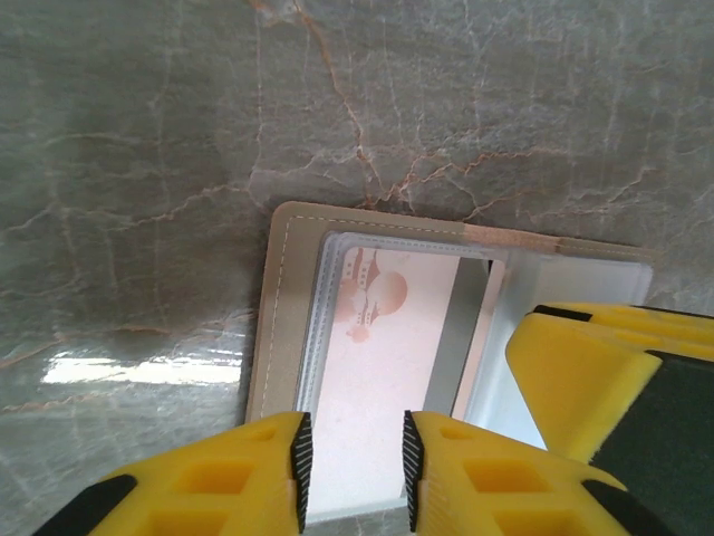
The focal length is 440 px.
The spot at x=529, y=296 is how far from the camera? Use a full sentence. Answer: Seen from the camera, the spot at x=529, y=296 lies at a depth of 14.9 centimeters.
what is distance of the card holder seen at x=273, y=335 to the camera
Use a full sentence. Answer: The card holder seen at x=273, y=335 appears at a camera distance of 12.3 centimeters.
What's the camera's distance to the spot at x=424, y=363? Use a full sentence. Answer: The camera sees the spot at x=424, y=363 at a depth of 13.8 centimeters.
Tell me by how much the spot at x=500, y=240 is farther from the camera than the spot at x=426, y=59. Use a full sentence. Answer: Depth-wise, the spot at x=500, y=240 exceeds the spot at x=426, y=59 by 2.1 centimeters.
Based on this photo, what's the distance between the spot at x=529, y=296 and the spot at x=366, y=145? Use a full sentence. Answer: The direct distance between the spot at x=529, y=296 and the spot at x=366, y=145 works out to 7.8 centimeters.
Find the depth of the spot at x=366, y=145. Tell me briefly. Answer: The depth of the spot at x=366, y=145 is 11.7 centimeters.
